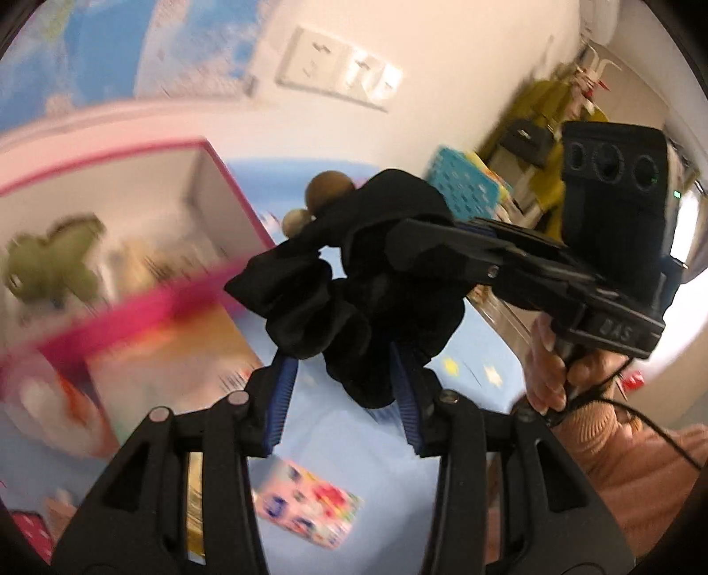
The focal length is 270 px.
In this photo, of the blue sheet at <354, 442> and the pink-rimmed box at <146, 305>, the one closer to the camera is the pink-rimmed box.
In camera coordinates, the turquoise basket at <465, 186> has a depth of 71.2 cm.
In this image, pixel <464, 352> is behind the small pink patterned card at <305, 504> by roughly 22.4 cm.
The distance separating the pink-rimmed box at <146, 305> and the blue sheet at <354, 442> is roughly 21.4 cm.
